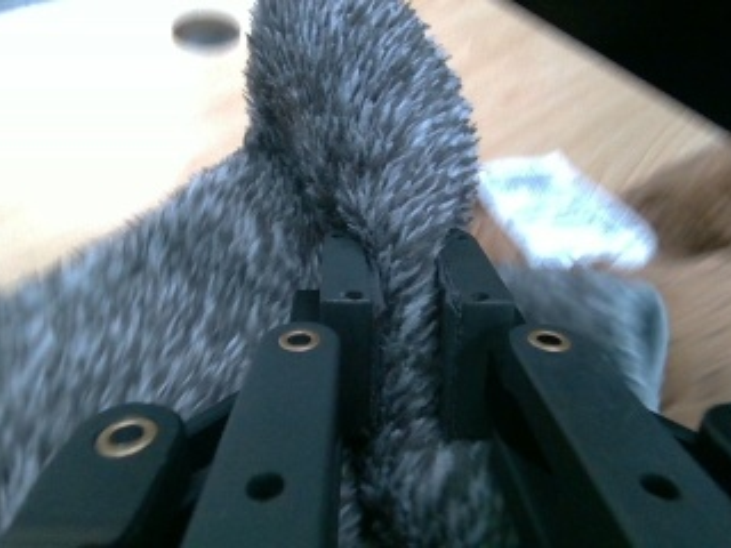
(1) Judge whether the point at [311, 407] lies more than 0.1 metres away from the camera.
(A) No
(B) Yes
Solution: A
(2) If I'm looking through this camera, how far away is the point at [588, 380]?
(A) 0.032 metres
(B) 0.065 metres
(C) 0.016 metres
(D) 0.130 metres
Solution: B
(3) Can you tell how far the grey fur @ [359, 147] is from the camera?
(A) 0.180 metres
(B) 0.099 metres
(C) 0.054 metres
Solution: B
